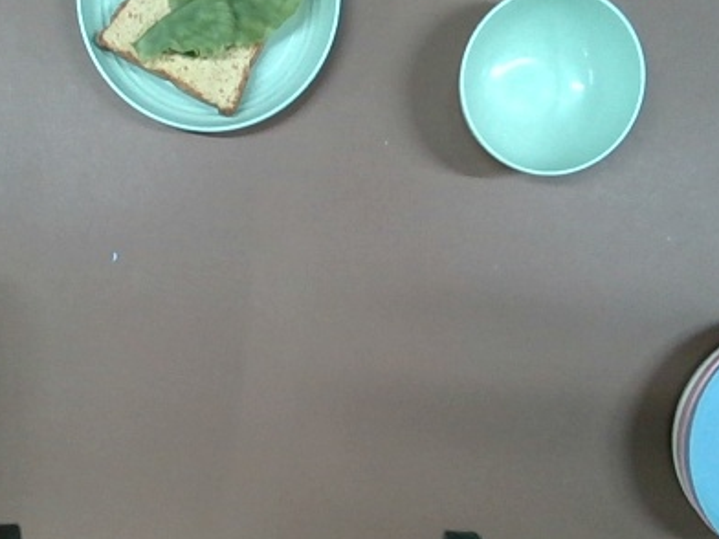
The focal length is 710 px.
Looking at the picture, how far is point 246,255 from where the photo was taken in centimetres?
57.4

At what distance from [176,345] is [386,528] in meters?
0.238

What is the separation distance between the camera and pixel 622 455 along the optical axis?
623 millimetres

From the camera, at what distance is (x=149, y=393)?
0.574 m

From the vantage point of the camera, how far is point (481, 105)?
22.30 inches

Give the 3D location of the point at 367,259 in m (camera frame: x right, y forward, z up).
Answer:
(0.005, 0.586, 0.008)

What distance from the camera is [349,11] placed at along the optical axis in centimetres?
56.7

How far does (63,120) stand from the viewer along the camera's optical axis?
1.800 feet

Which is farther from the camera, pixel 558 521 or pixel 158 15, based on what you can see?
pixel 558 521

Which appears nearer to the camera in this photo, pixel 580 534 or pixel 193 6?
pixel 193 6

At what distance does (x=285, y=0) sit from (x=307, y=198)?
15.0 centimetres

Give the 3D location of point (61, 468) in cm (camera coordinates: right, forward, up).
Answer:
(-25.3, 57.1, -16.9)

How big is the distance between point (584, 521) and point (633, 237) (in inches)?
9.65

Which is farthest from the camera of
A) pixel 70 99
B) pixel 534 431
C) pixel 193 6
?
pixel 534 431

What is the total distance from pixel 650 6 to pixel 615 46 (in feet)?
0.229

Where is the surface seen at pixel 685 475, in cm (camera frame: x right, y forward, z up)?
(26.1, 59.8, -16.7)

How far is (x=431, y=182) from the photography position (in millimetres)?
586

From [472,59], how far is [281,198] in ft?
0.583

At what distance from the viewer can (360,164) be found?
0.579 meters

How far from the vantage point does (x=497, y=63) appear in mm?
567

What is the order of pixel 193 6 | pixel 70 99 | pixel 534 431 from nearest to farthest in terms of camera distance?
pixel 193 6 → pixel 70 99 → pixel 534 431

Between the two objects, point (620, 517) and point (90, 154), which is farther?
point (620, 517)

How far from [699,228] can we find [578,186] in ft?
0.350
